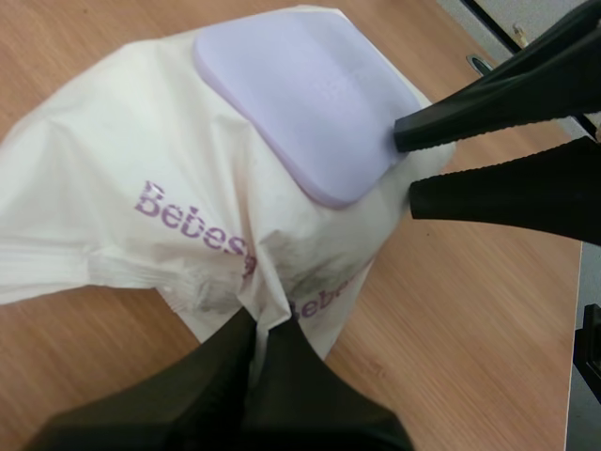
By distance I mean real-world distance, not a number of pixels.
Can you measure the point at x=474, y=271 to the point at x=209, y=219? Tell me briefly. -> Just about 8.8 inches.
Range to the point at x=563, y=279? Tell me briefly. -> Close to 13.1 inches.
Which has more distance from the camera: the point at x=478, y=220 or the point at x=209, y=219? Tell me briefly. -> The point at x=478, y=220 is further.
how far away is the point at x=565, y=368 from the camera in this shot
Tell me briefly. -> Approximately 10.4 inches.
What's the depth to the point at x=270, y=323? Tell me briefly. -> The camera is 4.3 inches from the point at x=270, y=323.
